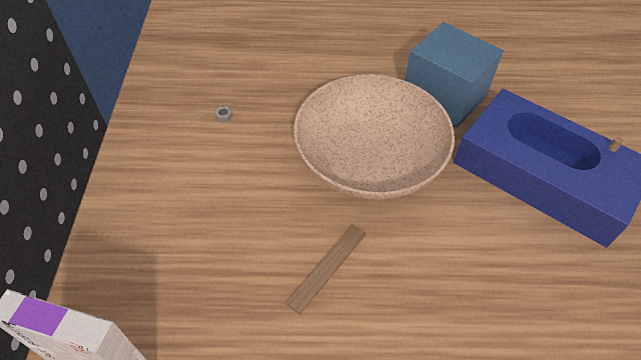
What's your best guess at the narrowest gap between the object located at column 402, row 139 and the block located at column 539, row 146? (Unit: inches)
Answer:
0.3
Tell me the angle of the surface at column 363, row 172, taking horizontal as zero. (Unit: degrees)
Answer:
0
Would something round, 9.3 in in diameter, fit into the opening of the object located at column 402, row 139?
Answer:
No.
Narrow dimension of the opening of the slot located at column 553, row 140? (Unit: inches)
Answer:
1.4
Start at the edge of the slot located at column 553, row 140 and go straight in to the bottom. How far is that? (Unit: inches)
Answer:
0.8
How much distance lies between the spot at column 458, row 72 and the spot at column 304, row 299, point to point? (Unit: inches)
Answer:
8.4
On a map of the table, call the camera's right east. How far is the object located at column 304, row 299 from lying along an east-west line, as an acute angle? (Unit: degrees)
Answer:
52
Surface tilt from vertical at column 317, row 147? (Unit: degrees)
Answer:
52
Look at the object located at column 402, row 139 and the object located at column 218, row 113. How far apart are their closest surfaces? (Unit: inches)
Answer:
2.8
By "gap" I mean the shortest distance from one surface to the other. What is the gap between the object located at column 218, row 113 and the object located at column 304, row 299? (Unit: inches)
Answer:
5.8
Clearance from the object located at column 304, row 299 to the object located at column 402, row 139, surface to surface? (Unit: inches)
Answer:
0.9
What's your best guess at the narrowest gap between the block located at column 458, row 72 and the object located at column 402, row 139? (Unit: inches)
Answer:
0.6
